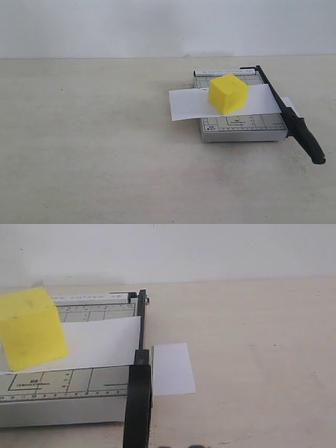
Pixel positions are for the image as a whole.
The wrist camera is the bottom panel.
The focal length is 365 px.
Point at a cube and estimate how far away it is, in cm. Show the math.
Position in the image: (26, 327)
Opposite edges: (17, 291), (38, 364)
Apparent span = √((38 - 17)² + (364 - 291)²) = 76 px
Physical span ≈ 8.1 cm
Depth = focal length × physical span / apparent span = 365 × 8.1 / 76 = 38.9 cm
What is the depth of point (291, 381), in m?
0.423
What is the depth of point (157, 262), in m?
0.637
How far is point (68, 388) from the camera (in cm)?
36.1
